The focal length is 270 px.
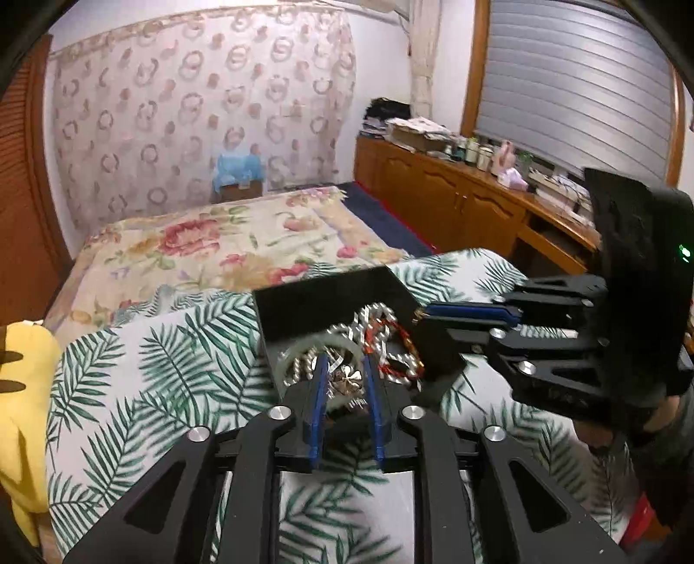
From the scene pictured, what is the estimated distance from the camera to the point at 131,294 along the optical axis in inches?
24.66

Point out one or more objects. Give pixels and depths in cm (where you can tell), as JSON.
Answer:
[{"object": "wooden sideboard", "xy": [456, 195], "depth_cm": 134.3}, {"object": "yellow plush", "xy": [22, 391]}, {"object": "pale green bangle", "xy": [317, 345]}, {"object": "small silver flower charm", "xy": [347, 382], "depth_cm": 18.9}, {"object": "red bead bracelet", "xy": [391, 343]}, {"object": "palm-leaf cloth", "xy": [174, 391], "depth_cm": 18.6}]

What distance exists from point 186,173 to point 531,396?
2.07 metres

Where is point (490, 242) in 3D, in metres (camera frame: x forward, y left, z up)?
(1.234, -0.749, 0.276)

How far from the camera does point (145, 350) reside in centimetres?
20.7

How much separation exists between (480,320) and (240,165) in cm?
195.1

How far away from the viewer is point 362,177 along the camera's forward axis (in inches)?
81.43

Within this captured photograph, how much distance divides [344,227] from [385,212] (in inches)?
9.83

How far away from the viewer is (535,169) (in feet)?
4.06

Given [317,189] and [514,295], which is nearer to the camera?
[514,295]

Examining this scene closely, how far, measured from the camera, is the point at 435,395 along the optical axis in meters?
0.18

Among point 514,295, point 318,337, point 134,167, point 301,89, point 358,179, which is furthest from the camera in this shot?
point 358,179

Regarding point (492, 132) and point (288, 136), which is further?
point (288, 136)

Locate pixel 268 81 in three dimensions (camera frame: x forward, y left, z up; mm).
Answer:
(1365, 552, 1499)

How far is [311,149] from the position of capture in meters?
1.83

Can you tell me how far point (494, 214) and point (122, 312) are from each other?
158.5 cm

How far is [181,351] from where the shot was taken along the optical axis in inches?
8.50

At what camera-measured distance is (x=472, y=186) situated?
123.1 centimetres
